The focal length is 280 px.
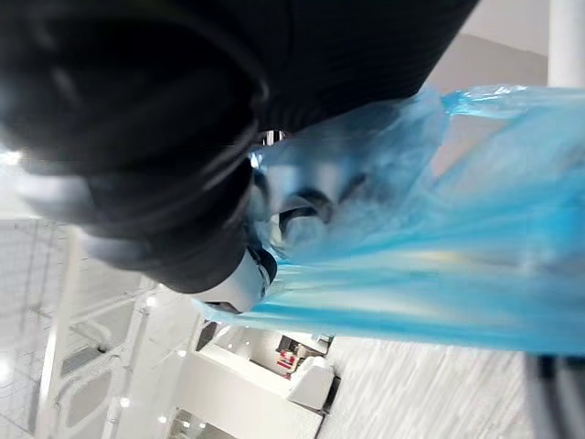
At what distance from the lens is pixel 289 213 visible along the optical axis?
0.11 metres

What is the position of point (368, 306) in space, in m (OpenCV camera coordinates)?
(0.043, 0.039, 0.141)

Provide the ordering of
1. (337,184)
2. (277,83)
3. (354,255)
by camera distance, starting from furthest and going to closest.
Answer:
(354,255) → (337,184) → (277,83)

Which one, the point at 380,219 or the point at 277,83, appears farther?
the point at 380,219

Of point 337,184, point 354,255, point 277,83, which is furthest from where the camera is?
point 354,255

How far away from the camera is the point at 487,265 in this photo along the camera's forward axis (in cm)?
12.9

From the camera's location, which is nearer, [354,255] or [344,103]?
[344,103]

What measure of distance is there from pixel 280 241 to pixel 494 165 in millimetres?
111

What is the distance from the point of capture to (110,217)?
5.1cm

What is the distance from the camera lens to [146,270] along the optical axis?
0.07 m

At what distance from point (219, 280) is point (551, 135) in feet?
0.58

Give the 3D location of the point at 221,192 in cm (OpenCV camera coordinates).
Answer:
(-1.3, -0.8, 5.9)

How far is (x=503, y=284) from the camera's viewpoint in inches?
4.94

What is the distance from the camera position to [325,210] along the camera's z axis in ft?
0.33

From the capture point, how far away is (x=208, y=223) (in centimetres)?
6.1

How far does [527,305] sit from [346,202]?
97 mm

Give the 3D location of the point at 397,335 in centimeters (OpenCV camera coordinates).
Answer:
(5.4, 5.0, 13.2)

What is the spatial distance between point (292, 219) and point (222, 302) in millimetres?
41

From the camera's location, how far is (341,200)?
98 mm

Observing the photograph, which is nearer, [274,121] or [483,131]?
[274,121]

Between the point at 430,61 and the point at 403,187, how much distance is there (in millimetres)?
50

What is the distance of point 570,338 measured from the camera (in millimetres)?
107

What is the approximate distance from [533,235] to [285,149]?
128 mm
